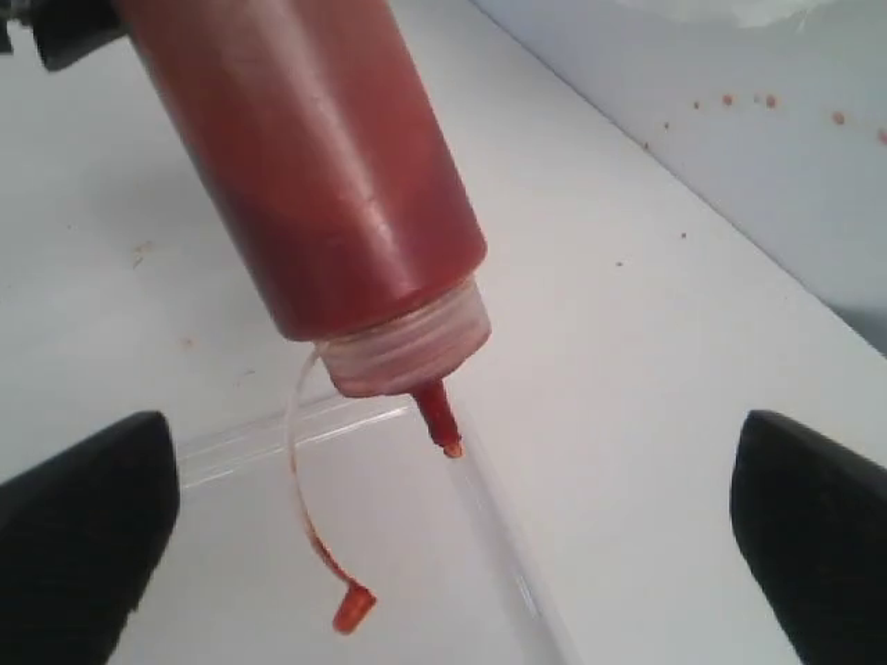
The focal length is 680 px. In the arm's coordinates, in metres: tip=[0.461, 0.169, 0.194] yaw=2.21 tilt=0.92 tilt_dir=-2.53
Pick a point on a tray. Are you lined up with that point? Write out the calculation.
Tray: at (417, 568)
Spot straight below the gripper: (416, 637)
Error right in the picture ≈ 0.000 m
Error up in the picture ≈ 0.029 m
Picture right, in the arm's axes = (cos(yaw), sin(yaw)) = (cos(2.21), sin(2.21)) = (-0.597, 0.803)
Picture up, in the arm's axes = (-sin(yaw), cos(yaw)) = (-0.803, -0.597)
Move = error right * picture right + error up * picture up = 0.000 * (-0.597, 0.803) + 0.029 * (-0.803, -0.597) = (-0.023, -0.017) m
Goal = tip + move = (0.461, 0.169) + (-0.023, -0.017) = (0.438, 0.152) m
Distance to move = sqrt((-0.023)^2 + (-0.017)^2) = 0.029 m
Lined up (within 0.02 m)? 0.029 >= 0.02, so no
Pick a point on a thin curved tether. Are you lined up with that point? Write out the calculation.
Thin curved tether: at (294, 473)
Spot straight below the gripper: (416, 637)
Error right in the picture ≈ -0.062 m
Error up in the picture ≈ 0.071 m
Picture right, in the arm's axes = (cos(yaw), sin(yaw)) = (cos(2.21), sin(2.21)) = (-0.597, 0.803)
Picture up, in the arm's axes = (-sin(yaw), cos(yaw)) = (-0.803, -0.597)
Move = error right * picture right + error up * picture up = -0.062 * (-0.597, 0.803) + 0.071 * (-0.803, -0.597) = (-0.020, -0.092) m
Goal = tip + move = (0.461, 0.169) + (-0.020, -0.092) = (0.441, 0.077) m
Distance to move = sqrt((-0.020)^2 + (-0.092)^2) = 0.094 m
Lined up (within 0.02 m)? 0.094 >= 0.02, so no
